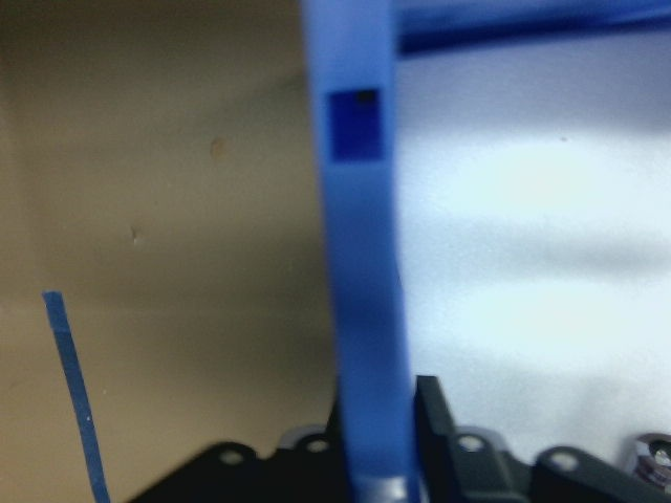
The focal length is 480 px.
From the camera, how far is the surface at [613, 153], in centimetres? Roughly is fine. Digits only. 19
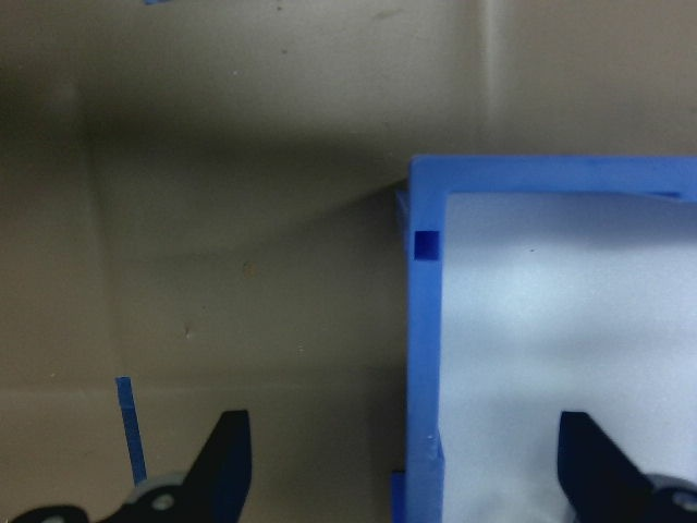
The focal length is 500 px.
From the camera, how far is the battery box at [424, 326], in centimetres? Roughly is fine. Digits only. 17
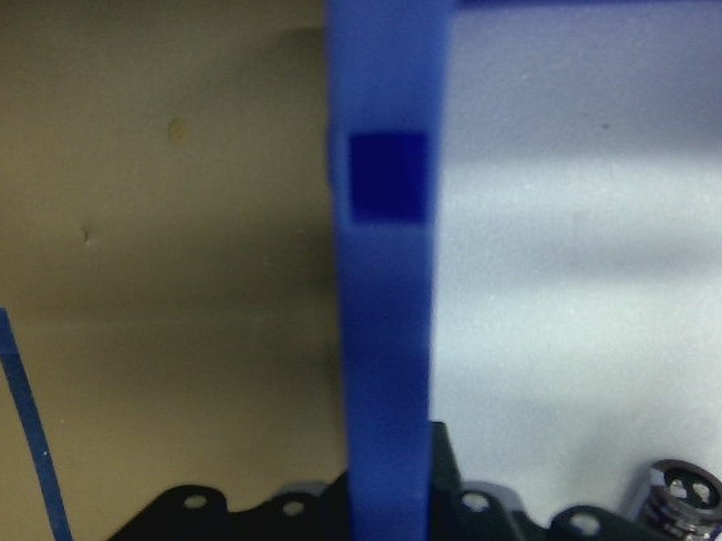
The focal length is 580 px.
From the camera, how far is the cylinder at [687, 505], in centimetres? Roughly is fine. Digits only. 24
